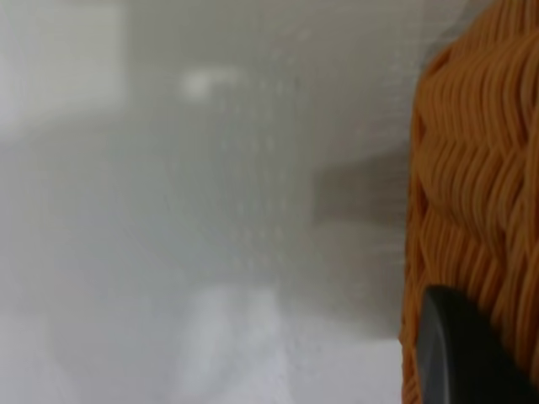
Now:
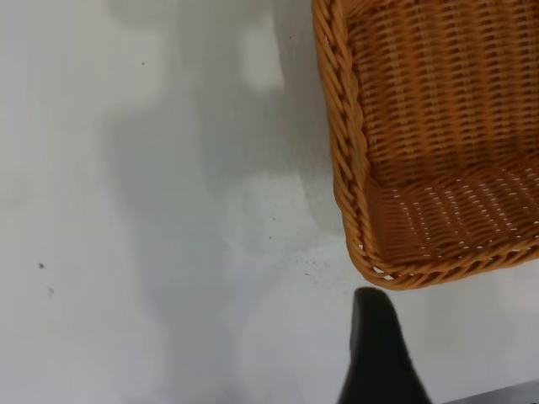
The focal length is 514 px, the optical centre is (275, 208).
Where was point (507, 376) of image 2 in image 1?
out of view
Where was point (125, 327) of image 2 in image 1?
out of view
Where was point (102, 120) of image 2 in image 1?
out of view
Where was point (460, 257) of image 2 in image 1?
out of view
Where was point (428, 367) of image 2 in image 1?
out of view
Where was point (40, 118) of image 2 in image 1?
out of view
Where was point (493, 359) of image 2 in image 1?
out of view
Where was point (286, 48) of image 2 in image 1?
[296, 97]
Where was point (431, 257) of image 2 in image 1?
out of view
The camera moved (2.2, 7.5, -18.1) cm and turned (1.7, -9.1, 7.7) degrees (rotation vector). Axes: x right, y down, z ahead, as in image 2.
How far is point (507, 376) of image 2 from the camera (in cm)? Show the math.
Match in image 1: out of view, so can't triangulate
Estimated depth ≈ 45.7 cm
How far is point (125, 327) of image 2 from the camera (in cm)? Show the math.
Match in image 1: out of view, so can't triangulate
Estimated depth ≈ 40.0 cm
